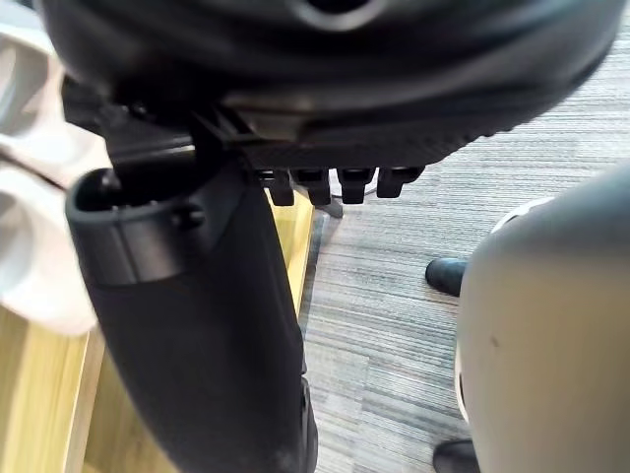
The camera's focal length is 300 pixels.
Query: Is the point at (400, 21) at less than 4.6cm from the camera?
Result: yes
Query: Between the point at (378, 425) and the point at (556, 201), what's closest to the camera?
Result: I'd say the point at (556, 201).
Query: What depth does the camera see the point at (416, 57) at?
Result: 3.6cm from the camera.
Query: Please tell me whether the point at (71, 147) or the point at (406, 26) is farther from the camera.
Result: The point at (71, 147) is more distant.
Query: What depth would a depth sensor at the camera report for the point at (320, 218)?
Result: The point at (320, 218) sits about 63.3cm away.
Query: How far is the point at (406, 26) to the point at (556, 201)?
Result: About 15.2cm.
